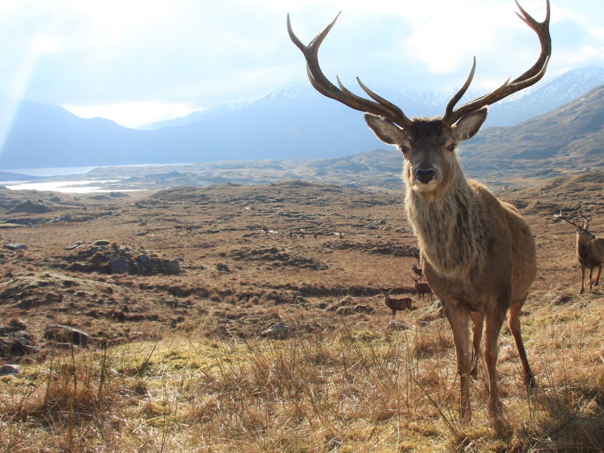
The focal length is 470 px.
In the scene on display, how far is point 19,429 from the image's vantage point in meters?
4.26

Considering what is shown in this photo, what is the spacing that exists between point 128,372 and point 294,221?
45.2 meters

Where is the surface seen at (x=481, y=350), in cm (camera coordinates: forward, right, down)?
(559, 216, 149)

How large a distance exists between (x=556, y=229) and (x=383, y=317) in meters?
27.9

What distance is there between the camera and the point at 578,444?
310 cm

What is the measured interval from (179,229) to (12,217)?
1057 inches

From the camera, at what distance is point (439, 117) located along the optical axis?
5.72 meters

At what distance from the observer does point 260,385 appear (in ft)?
16.6

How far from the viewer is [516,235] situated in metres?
5.51

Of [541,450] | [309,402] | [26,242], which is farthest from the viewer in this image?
[26,242]

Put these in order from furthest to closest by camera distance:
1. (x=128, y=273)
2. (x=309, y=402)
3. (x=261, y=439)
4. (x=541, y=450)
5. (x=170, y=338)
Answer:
1. (x=128, y=273)
2. (x=170, y=338)
3. (x=309, y=402)
4. (x=261, y=439)
5. (x=541, y=450)

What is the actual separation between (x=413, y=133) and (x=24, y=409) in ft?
15.6

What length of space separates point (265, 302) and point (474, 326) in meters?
12.6

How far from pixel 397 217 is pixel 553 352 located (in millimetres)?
48946

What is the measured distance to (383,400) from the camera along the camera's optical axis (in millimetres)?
4267

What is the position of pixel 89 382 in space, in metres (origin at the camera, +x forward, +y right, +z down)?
(4.70, -2.02, 1.49)

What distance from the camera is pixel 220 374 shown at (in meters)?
5.69

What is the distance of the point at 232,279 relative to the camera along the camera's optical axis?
21.5 metres

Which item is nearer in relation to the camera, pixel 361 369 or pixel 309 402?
pixel 309 402

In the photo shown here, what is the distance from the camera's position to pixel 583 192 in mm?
55802

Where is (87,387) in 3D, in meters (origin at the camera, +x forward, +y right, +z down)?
(4.70, -2.03, 1.53)

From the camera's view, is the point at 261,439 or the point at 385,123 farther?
the point at 385,123
